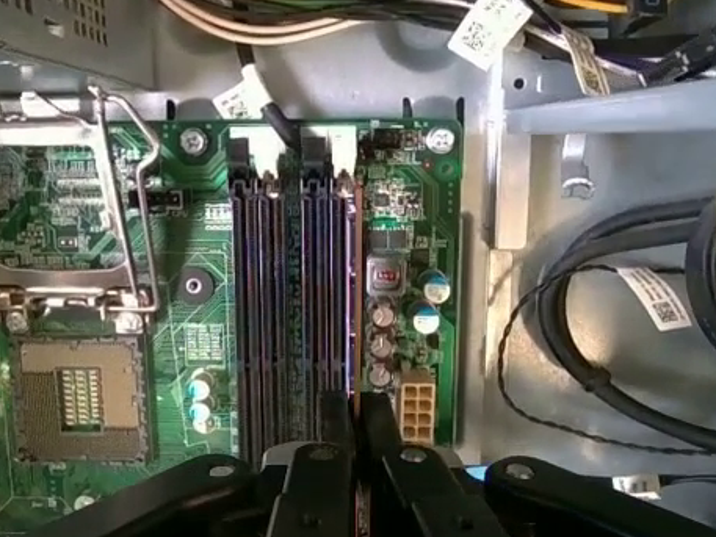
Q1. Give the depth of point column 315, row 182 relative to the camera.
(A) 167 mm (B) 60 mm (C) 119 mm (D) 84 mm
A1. A

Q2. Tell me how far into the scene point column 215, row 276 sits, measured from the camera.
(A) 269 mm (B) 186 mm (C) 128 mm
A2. B

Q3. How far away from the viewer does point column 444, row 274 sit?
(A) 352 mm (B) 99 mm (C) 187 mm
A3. C

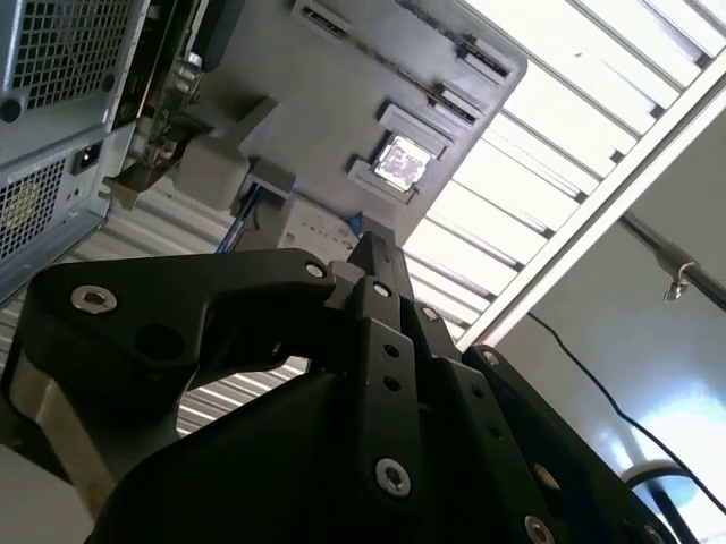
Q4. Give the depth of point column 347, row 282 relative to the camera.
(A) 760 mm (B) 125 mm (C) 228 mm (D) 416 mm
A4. B

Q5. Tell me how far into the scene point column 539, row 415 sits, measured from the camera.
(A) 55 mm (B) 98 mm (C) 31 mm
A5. B

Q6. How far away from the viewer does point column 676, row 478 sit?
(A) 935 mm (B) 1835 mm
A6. B

